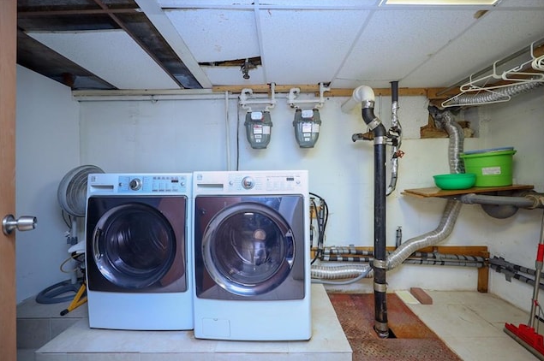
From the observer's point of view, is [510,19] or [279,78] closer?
[510,19]

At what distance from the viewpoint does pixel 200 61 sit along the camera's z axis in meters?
1.65

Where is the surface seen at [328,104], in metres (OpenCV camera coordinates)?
(0.58, -0.78, 2.21)

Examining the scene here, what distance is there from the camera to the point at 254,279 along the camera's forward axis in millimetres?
1358

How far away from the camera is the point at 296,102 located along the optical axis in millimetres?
2135

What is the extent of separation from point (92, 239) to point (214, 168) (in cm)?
113

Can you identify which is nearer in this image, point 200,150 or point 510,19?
point 510,19

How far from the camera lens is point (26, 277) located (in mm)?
1748

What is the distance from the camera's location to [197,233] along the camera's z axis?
1.32m

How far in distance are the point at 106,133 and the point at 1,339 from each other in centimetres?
199

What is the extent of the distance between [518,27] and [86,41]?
2.64m

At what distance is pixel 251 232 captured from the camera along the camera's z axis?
1.42m

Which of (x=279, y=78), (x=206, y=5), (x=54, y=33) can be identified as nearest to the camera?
(x=206, y=5)

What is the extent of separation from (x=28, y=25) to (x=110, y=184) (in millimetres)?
1018

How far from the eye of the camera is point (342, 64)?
5.54ft

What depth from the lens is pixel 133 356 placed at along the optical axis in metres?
1.28

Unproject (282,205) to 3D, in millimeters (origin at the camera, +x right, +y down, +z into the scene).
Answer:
(62, 152, 1301)

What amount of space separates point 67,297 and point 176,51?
2116 millimetres

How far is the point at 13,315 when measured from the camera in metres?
0.80

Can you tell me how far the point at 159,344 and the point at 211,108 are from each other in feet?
6.48

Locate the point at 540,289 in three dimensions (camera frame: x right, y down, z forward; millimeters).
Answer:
(2085, 849, 1679)

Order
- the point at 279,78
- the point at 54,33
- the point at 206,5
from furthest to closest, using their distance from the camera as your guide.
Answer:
1. the point at 279,78
2. the point at 54,33
3. the point at 206,5

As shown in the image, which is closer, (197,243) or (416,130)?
(197,243)
